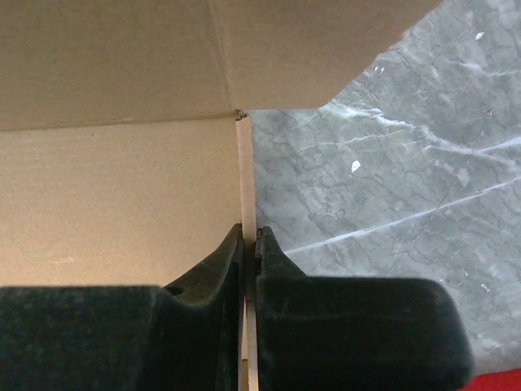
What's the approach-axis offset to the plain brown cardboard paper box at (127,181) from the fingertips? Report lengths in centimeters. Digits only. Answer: 1.3
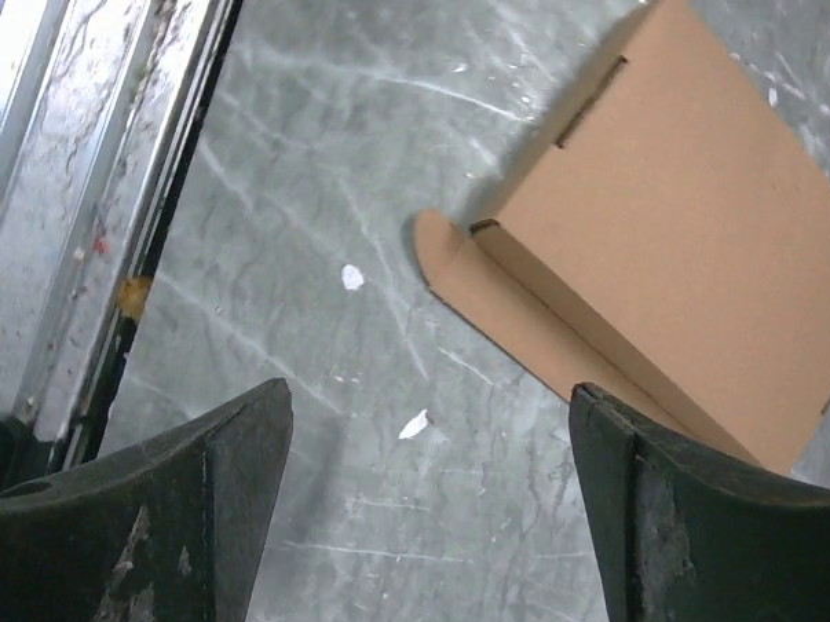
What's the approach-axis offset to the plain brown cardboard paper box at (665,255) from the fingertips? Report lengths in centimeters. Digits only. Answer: 9.2
